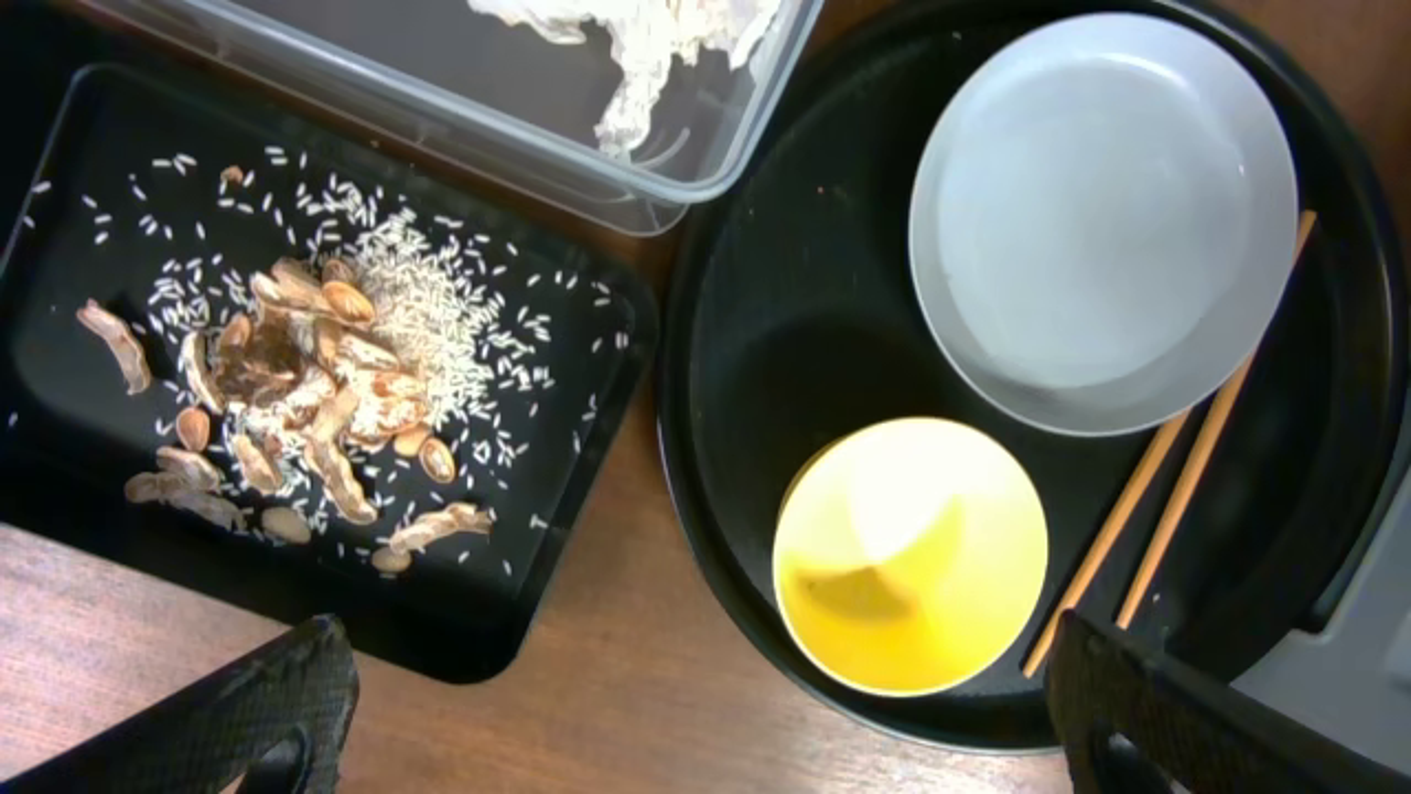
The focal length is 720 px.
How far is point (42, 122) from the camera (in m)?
0.28
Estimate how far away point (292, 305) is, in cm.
29.7
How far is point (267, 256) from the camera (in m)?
0.30
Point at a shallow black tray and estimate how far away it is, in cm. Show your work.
Pixel: (444, 618)
Opposite edges: (209, 591), (371, 150)
Size in pixels = sqrt((371 - 209)**2 + (591 - 150)**2) = 470 px
Real size ~ 19.5 cm
Distance = focal length * real size / size in pixels = 720 * 19.5 / 470 = 29.9 cm
